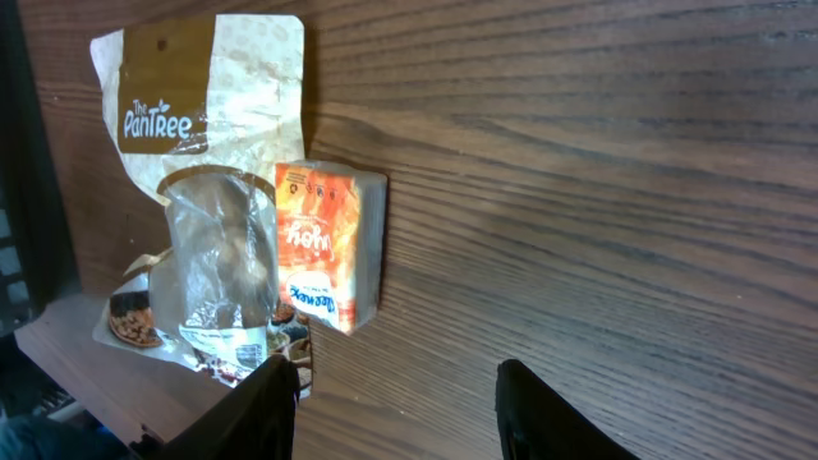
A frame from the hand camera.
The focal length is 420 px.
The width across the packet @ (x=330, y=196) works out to 5.0 centimetres.
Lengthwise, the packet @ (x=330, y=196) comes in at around 7.4 centimetres.
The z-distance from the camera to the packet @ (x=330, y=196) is 18.0 centimetres.
